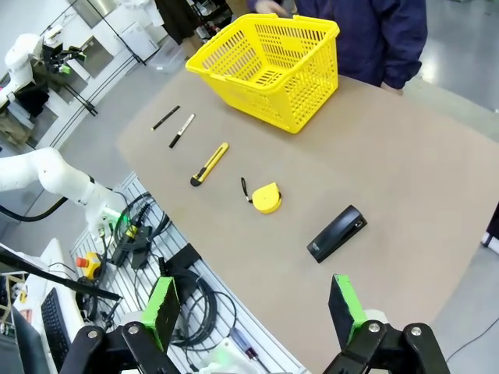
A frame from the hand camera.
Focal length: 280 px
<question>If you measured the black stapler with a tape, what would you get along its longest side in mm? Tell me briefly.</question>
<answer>Best guess, 111 mm.</answer>
